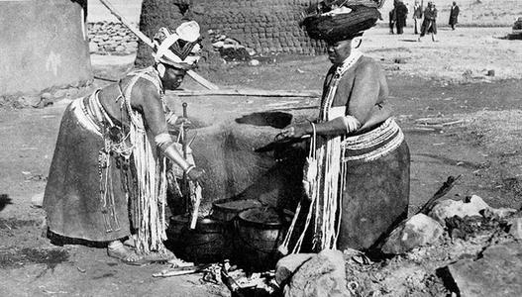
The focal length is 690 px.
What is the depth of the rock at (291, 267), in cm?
412.1
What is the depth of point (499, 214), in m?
4.133
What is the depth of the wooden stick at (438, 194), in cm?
460.5
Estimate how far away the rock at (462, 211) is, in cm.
430.9
